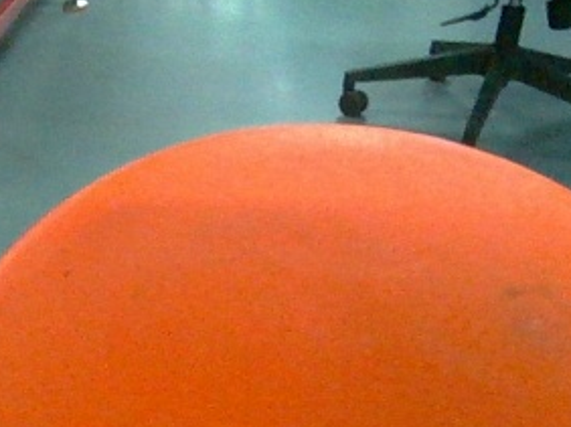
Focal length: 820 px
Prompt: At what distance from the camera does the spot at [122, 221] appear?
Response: 91mm

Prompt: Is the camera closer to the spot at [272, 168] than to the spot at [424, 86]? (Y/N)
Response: Y

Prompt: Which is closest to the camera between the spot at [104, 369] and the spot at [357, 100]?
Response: the spot at [104, 369]

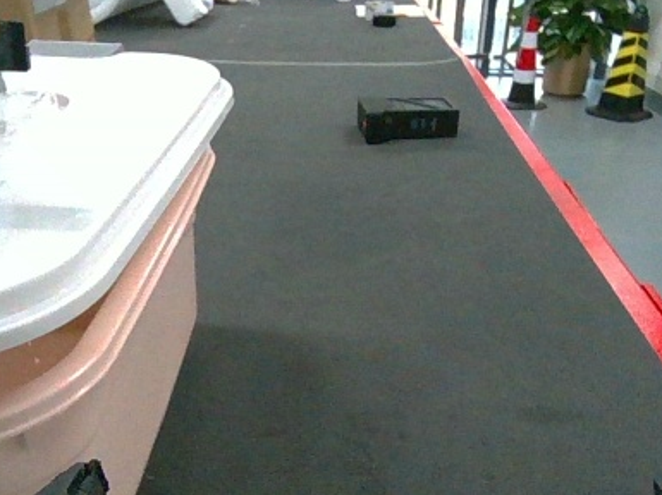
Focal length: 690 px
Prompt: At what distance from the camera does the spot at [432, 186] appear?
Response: 855mm

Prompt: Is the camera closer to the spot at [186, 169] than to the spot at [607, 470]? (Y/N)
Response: Y

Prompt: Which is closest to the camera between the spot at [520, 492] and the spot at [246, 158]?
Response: the spot at [520, 492]

